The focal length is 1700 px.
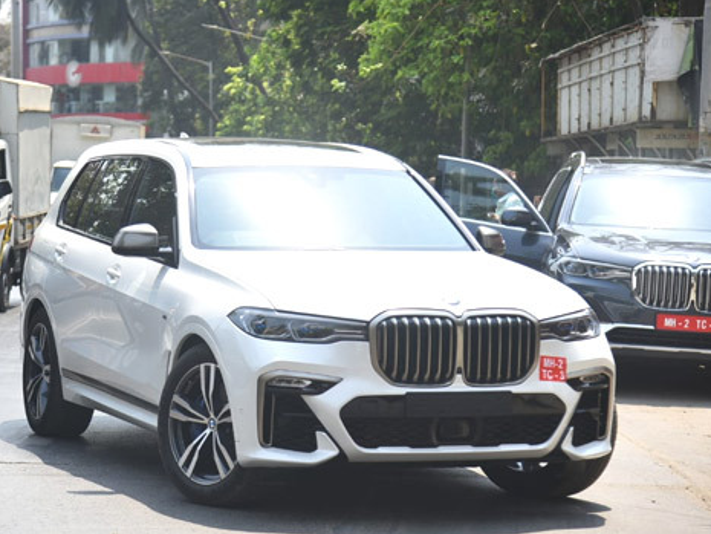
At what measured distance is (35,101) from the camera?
2545 centimetres

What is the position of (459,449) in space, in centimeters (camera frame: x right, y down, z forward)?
(45, 78, 731)

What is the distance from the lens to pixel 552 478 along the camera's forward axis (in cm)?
802

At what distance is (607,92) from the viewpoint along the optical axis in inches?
984

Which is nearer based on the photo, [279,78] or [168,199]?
[168,199]

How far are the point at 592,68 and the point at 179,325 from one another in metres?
19.1

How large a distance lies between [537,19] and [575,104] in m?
4.33

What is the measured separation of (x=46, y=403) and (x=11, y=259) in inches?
522

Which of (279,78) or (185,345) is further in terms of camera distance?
(279,78)

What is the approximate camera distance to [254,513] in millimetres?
7474

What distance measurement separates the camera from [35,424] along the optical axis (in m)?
10.0

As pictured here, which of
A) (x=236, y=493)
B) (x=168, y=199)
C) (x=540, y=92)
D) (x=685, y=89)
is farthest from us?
(x=540, y=92)

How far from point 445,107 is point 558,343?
26552mm

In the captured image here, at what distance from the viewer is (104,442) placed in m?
9.88

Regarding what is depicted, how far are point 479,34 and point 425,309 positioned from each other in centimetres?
2303

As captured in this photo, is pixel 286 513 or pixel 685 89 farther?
pixel 685 89

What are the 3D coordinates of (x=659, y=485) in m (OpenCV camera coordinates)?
(1.56, 1.12, 8.78)

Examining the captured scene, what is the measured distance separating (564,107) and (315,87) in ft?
61.1

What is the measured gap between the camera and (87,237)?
9659 mm

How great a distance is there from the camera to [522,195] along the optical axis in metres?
14.4

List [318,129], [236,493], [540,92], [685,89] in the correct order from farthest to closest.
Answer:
1. [318,129]
2. [540,92]
3. [685,89]
4. [236,493]

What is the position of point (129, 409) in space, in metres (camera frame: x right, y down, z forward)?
(-1.15, 0.72, 8.61)

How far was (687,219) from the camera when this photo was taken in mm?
14258
